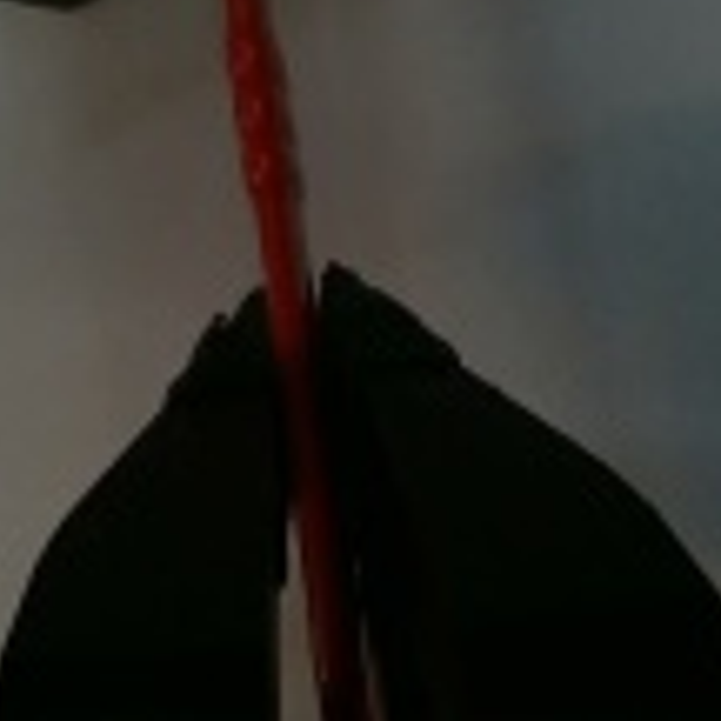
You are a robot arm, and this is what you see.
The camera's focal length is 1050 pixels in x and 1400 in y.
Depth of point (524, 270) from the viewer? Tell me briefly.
Around 181 mm.

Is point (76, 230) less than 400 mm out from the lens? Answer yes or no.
yes

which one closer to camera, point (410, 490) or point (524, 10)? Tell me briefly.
Point (410, 490) is nearer the lens.

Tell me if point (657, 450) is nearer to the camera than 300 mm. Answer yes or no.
yes

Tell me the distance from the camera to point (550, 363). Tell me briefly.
Close to 183 mm.

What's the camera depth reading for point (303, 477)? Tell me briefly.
About 113 mm from the camera.

